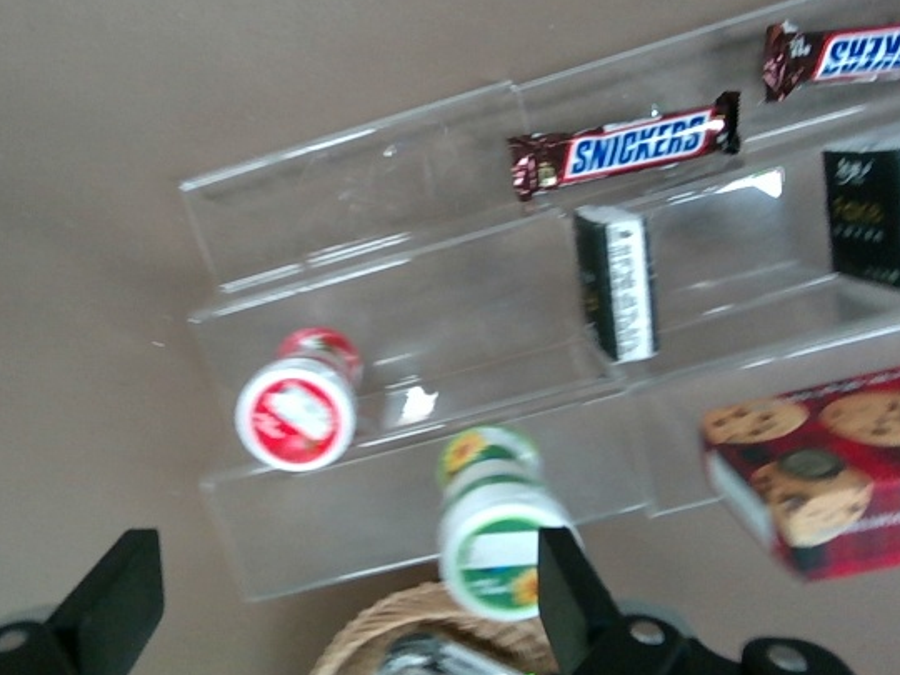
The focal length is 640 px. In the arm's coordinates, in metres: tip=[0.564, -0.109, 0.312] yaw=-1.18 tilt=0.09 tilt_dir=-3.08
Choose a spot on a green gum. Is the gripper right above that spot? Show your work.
Green gum: at (492, 525)
Going straight down, the gripper lands at: (394, 290)
Gap right in the image ~ 0.045 m
Gap up in the image ~ -0.052 m
Image right, in the arm's axes = (cos(yaw), sin(yaw)) = (cos(-1.18), sin(-1.18)) = (0.381, -0.925)
Image up, in the arm's axes = (-sin(yaw), cos(yaw)) = (0.925, 0.381)
Move = gap right * image right + gap up * image up = 0.045 * (0.381, -0.925) + (-0.052) * (0.925, 0.381) = (-0.031, -0.061) m
Goal = tip + move = (0.564, -0.109) + (-0.031, -0.061) = (0.533, -0.170) m
Length of the move = sqrt((-0.031)**2 + (-0.061)**2) = 0.068 m
Lined up (within 0.02 m)? 0.068 >= 0.02, so no
